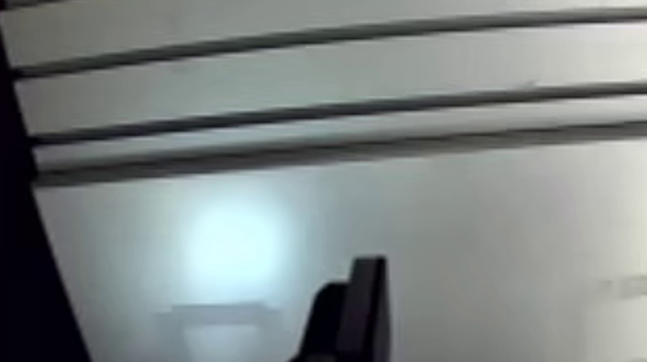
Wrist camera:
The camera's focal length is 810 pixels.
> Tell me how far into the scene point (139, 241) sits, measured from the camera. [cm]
Point (139, 241) sits about 55.8 cm away.
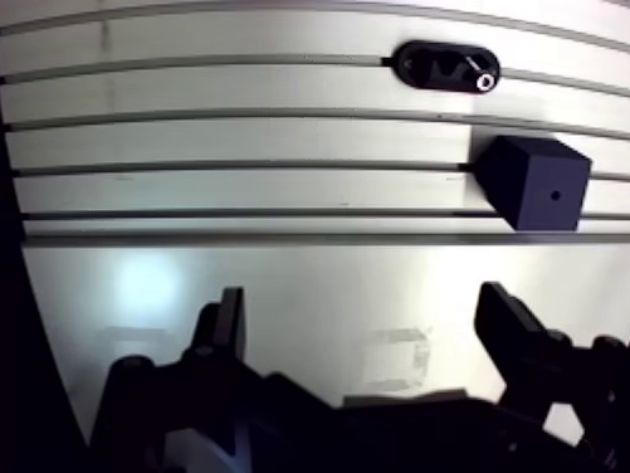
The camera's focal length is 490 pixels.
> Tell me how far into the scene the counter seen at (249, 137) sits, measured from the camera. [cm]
The counter seen at (249, 137) sits about 43.9 cm away.
